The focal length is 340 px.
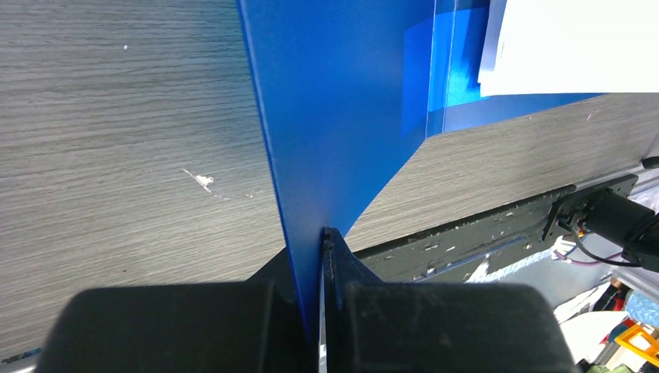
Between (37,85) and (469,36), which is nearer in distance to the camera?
(37,85)

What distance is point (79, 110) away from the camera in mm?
163

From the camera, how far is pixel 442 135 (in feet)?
0.94

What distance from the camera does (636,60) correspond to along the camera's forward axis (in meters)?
0.23

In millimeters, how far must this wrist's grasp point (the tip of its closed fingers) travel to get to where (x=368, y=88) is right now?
69

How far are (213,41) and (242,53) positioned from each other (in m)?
0.02

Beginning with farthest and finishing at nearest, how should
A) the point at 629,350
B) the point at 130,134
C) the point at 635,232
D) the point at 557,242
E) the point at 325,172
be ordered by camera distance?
1. the point at 629,350
2. the point at 557,242
3. the point at 635,232
4. the point at 130,134
5. the point at 325,172

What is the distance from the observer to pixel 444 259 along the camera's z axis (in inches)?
15.23

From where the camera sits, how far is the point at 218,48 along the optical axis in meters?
0.18

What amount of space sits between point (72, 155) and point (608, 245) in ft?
2.26

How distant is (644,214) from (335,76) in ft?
1.73

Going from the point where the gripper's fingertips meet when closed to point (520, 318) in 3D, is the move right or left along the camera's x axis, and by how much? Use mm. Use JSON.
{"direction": "right", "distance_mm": 22}

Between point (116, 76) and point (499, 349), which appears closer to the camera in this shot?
point (499, 349)

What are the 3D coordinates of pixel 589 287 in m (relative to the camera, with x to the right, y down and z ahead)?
(0.566, 0.219, 0.723)

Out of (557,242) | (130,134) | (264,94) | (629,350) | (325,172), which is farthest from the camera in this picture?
(629,350)

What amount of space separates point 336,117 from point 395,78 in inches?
3.09

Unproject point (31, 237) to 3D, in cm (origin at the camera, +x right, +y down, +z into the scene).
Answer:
(-16.2, 2.7, 18.0)

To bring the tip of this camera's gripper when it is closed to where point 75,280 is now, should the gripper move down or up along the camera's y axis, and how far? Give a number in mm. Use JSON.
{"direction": "down", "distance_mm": 39}

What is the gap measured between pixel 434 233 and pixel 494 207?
8.9cm

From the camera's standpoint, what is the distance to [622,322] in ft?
2.80

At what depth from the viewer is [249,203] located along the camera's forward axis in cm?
23.3

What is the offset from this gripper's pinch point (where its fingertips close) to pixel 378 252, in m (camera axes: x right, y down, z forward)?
(0.051, 0.044, 0.173)

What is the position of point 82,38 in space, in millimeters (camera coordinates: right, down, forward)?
(-112, -67, 150)

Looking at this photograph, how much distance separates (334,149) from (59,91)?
13.5 centimetres

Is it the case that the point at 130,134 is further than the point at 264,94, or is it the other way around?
the point at 130,134

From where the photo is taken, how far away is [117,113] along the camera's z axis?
170 millimetres

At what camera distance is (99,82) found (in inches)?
6.34
